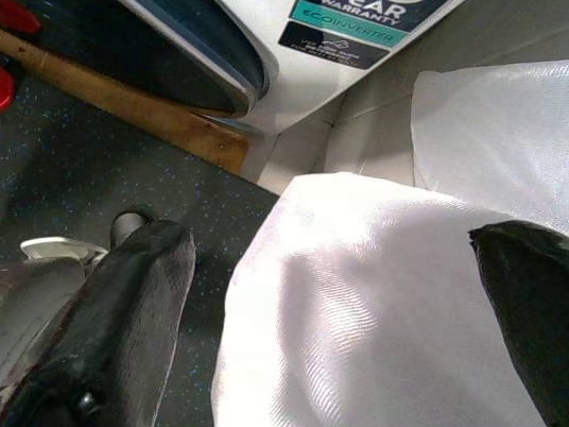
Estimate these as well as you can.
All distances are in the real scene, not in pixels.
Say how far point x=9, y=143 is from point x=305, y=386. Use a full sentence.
The distance of point x=9, y=143 from point x=305, y=386 is about 587 millimeters.
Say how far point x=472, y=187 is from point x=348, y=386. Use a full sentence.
The distance of point x=472, y=187 from point x=348, y=386 is about 143 millimeters.
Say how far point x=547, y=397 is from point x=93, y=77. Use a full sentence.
The distance of point x=547, y=397 from point x=93, y=77 is about 683 millimeters.
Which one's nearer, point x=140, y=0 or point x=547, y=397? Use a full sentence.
Looking at point x=140, y=0 and point x=547, y=397, what sits nearer the lens is point x=547, y=397.
